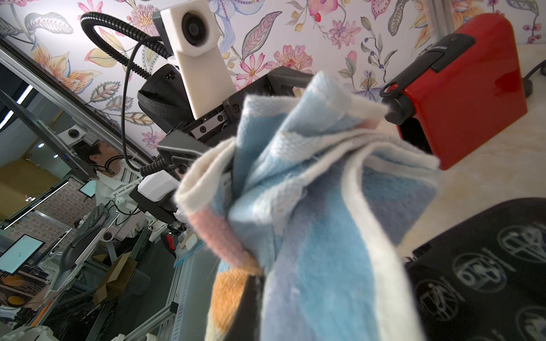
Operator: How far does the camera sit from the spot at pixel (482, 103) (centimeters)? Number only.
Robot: 35.6
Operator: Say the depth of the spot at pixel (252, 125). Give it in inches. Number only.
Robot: 2.6
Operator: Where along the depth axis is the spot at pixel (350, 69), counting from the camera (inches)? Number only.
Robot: 26.1
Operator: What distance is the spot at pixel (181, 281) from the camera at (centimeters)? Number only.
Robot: 77.7
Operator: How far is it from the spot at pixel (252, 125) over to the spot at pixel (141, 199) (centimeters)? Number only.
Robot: 37.2
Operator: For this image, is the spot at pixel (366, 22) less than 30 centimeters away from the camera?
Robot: No
